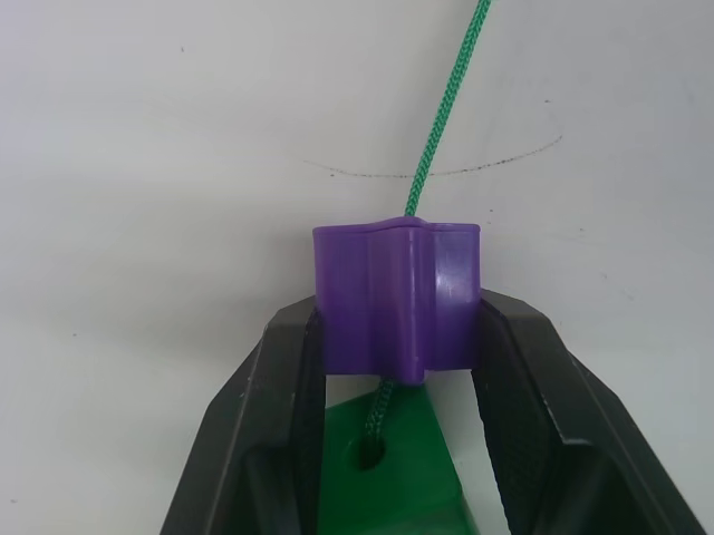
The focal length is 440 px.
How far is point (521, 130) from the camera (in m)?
0.10
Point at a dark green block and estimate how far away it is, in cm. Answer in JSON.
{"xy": [386, 468], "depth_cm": 8.7}
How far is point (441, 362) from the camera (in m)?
0.08
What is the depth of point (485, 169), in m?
0.10
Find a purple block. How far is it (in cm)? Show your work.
Pixel: (397, 297)
Endpoints: (395, 219), (401, 382)
Span in the image = √((401 - 395)² + (382 - 219)²) = 163 px
Physical span ≈ 3.1 cm
Depth = focal length × physical span / span in the image = 440 × 3.1 / 163 = 8.4 cm
